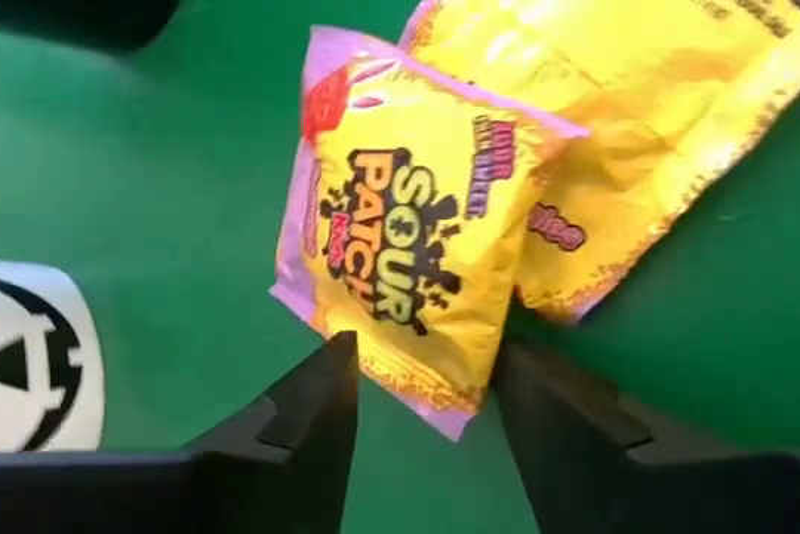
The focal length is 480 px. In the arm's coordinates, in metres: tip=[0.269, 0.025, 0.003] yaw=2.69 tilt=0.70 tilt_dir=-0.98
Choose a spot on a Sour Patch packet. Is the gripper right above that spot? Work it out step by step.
Sour Patch packet: pixel (403, 230)
Going straight down, the gripper lands at: (436, 349)
Offset right in the image ≈ -0.003 m
Offset up in the image ≈ 0.026 m
Image right, in the arm's axes = (cos(yaw), sin(yaw)) = (cos(2.69), sin(2.69)) = (-0.900, 0.436)
Image up, in the arm's axes = (-sin(yaw), cos(yaw)) = (-0.436, -0.900)
Move = offset right · image right + offset up · image up = -0.003 · (-0.900, 0.436) + 0.026 · (-0.436, -0.900) = (-0.009, -0.025) m
New position = tip + move = (0.269, 0.025) + (-0.009, -0.025) = (0.260, 0.000) m
Distance to move = √((-0.009)² + (-0.025)²) = 0.027 m
Lined up (within 0.02 m)? 0.027 ≥ 0.02, so no
